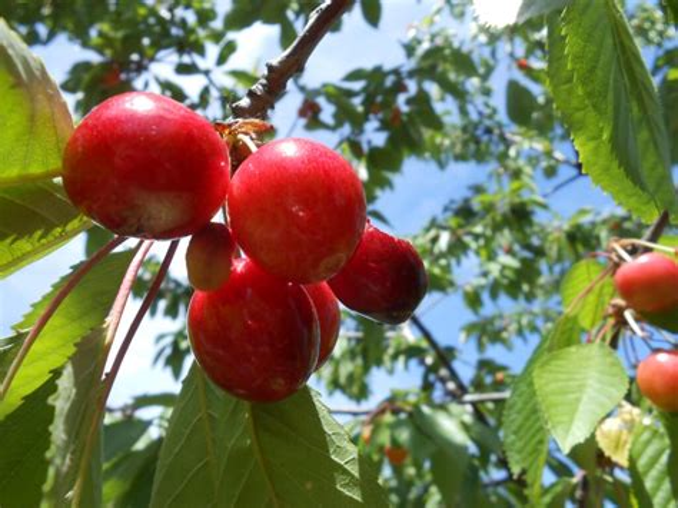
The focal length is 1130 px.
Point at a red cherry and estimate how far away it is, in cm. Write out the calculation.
Location: (146, 166)
Opposite edges: (66, 149), (228, 185)
Apparent size = √((228 − 66)² + (185 − 149)²) = 166 px
True size ≈ 2.1 cm
Distance = focal length × true size ÷ apparent size = 1130 × 2.1 ÷ 166 = 14.3 cm
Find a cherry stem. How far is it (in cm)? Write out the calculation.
Location: (125, 294)
Opposite edges: (105, 355), (145, 241)
Apparent size = √((145 − 105)² + (355 − 241)²) = 121 px
True size ≈ 1.8 cm
Distance = focal length × true size ÷ apparent size = 1130 × 1.8 ÷ 121 = 16.8 cm
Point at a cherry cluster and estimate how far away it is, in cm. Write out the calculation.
Location: (261, 246)
Opposite edges: (83, 120), (404, 321)
Apparent size = √((404 − 83)² + (321 − 120)²) = 379 px
True size ≈ 5.0 cm
Distance = focal length × true size ÷ apparent size = 1130 × 5.0 ÷ 379 = 14.9 cm
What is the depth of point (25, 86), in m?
0.152
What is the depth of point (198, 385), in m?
0.187
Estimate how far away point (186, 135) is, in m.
0.146
